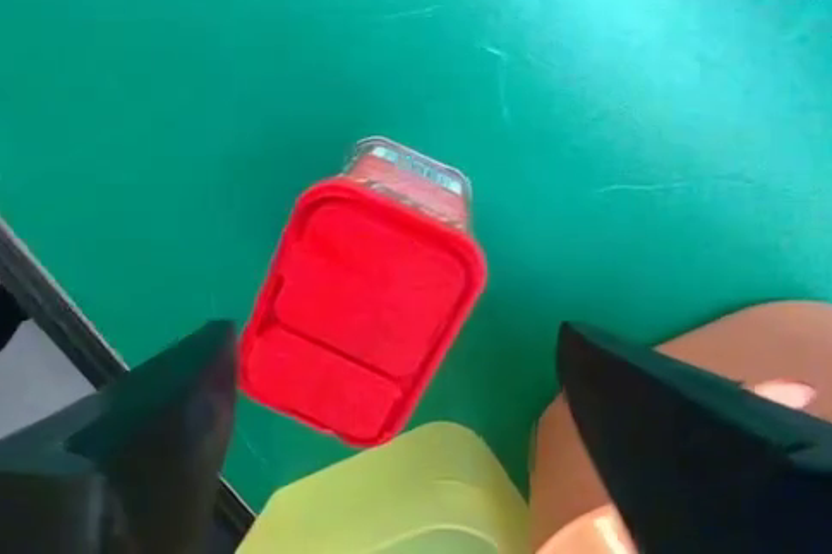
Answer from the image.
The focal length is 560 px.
The lateral shift required before the jaws line up with the red-lidded tin located at (364, 307) is 7 mm to the left.
Measured from the camera, the red-lidded tin located at (364, 307) is 133 mm away.
